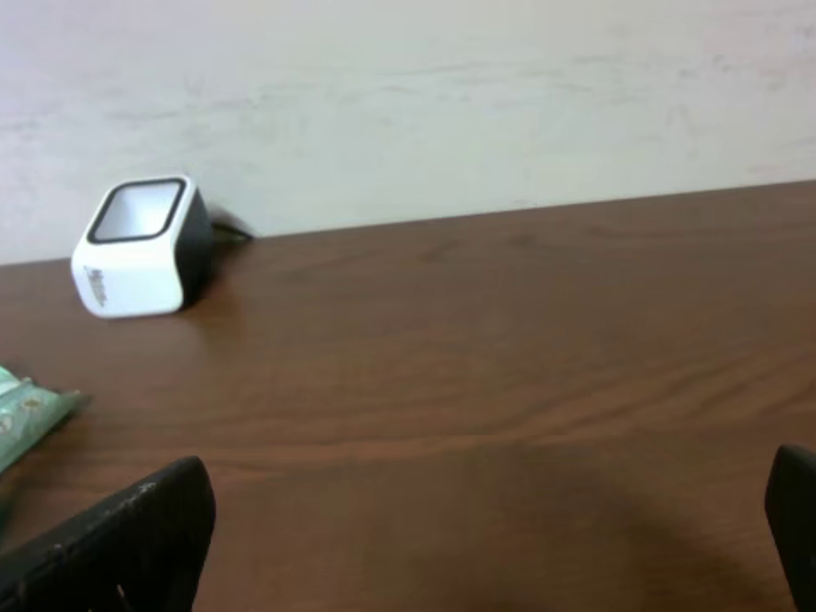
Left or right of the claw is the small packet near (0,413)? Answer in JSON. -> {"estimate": "left"}
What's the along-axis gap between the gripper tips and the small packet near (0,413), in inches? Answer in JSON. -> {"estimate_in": 8.0}
